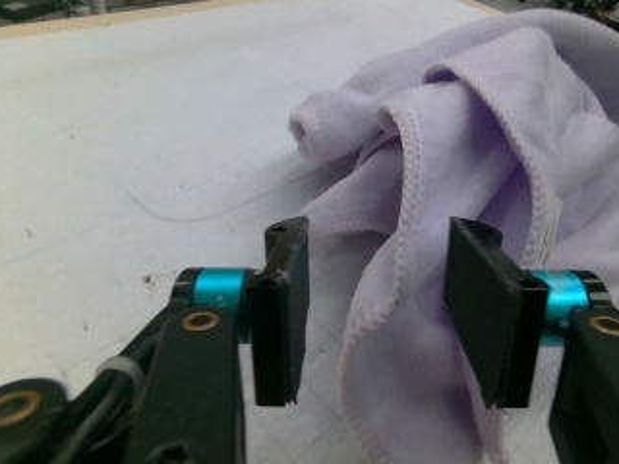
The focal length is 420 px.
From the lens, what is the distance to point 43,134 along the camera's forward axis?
23.1 centimetres

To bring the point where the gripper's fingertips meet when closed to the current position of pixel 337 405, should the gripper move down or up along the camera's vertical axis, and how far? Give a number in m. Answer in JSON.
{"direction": "down", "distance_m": 0.052}

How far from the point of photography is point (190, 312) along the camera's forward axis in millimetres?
75

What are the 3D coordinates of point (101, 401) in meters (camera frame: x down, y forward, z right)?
(0.023, 0.058, -0.028)

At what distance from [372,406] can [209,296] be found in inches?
2.29

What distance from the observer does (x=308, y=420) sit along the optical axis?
0.455 feet

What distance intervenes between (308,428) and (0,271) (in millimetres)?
131

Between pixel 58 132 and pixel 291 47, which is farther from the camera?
pixel 291 47

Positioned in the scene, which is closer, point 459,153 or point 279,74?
point 459,153

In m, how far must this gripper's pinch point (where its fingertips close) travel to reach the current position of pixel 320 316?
0.062

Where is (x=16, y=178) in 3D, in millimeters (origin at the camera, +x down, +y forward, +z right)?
(-25, 205, -137)

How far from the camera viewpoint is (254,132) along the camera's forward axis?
25.3 cm

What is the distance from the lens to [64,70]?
0.281 metres

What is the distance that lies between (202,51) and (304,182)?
168mm

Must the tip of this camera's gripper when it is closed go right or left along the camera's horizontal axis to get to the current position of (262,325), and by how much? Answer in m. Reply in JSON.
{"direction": "left", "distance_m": 0.026}

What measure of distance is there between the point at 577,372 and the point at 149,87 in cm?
28.2

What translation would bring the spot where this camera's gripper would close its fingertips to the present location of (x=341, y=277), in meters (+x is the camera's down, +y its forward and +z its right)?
(0.012, 0.070, -0.003)

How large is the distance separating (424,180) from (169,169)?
15.1 cm

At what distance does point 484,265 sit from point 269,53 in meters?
0.300

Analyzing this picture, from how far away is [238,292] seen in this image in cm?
8.1

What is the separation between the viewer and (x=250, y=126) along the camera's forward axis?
0.257 m

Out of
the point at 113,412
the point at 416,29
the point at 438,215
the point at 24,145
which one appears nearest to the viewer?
the point at 113,412

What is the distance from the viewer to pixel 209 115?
0.262 meters

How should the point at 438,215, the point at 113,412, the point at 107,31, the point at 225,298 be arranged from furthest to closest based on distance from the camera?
the point at 107,31 → the point at 438,215 → the point at 225,298 → the point at 113,412

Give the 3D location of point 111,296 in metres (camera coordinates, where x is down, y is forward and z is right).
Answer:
(0.025, 0.165, -0.075)

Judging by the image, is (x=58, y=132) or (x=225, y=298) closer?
(x=225, y=298)

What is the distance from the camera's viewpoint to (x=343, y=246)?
195 mm
